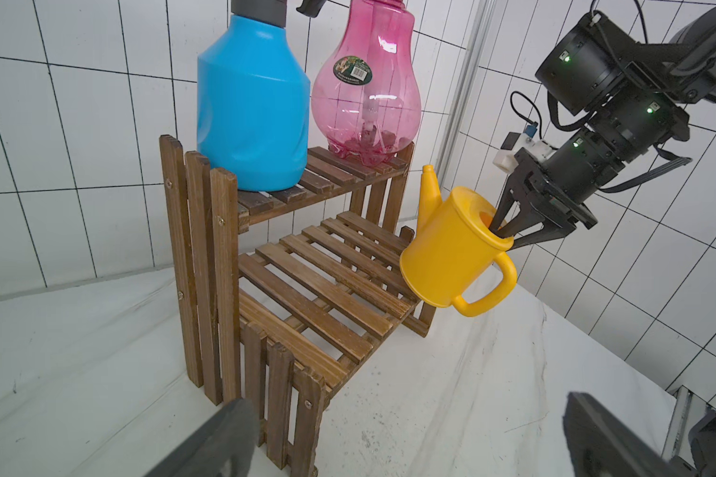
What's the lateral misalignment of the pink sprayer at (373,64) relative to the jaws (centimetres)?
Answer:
left: 2.5 cm
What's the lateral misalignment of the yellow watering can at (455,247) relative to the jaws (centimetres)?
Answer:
right: 6.1 cm
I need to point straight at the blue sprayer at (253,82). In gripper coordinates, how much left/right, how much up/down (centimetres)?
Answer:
left: 11.0 cm, up: 7.1 cm
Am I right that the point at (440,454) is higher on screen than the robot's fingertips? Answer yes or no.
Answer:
no
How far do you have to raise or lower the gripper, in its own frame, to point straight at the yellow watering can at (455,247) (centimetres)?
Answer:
down: 7.7 cm
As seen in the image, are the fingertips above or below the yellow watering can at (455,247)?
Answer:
below
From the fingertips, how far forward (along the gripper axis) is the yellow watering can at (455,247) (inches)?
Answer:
about 8.8 in
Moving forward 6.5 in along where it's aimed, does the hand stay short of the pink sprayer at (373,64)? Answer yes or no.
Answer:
yes
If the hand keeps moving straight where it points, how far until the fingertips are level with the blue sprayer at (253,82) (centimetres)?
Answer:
about 20.3 cm
